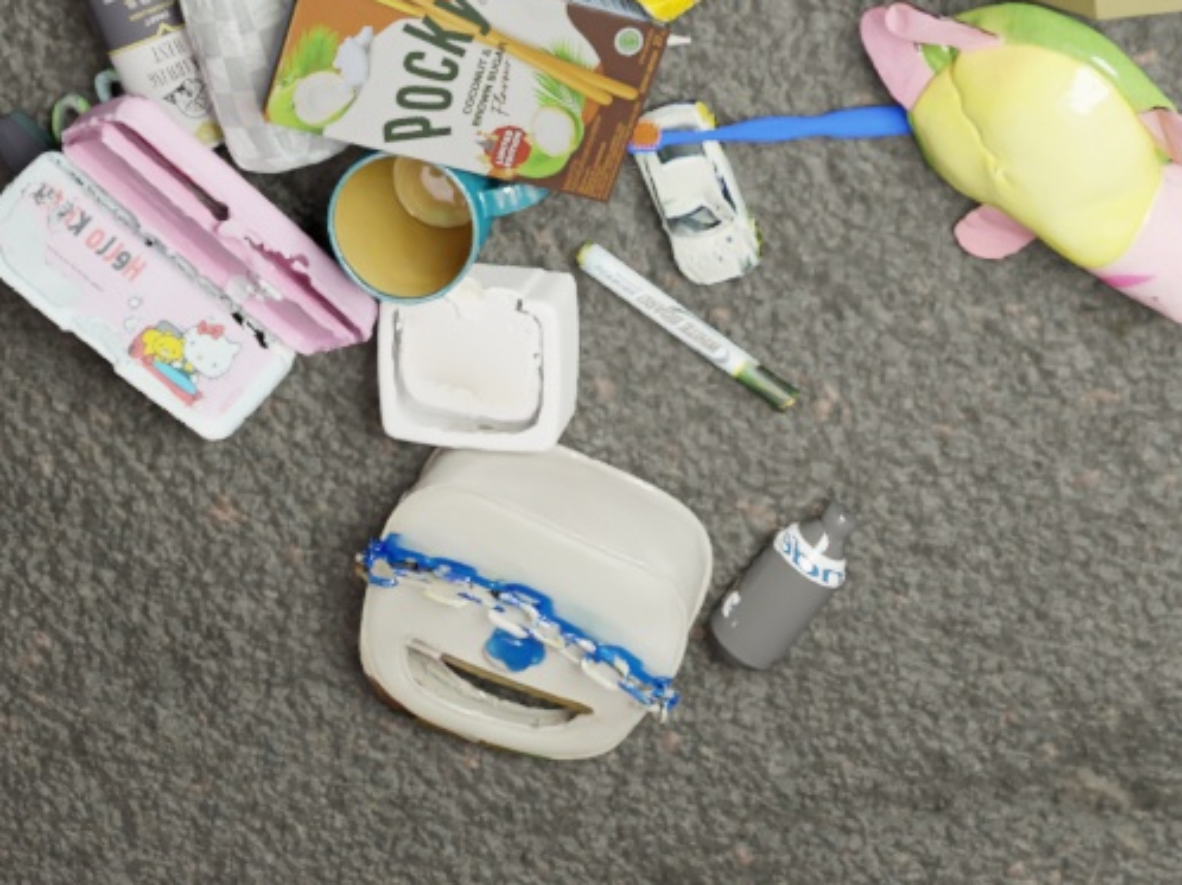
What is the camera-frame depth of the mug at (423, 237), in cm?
118.0
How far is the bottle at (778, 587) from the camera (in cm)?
122.7
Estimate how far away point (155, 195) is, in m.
1.262
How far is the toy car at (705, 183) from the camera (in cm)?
118.4
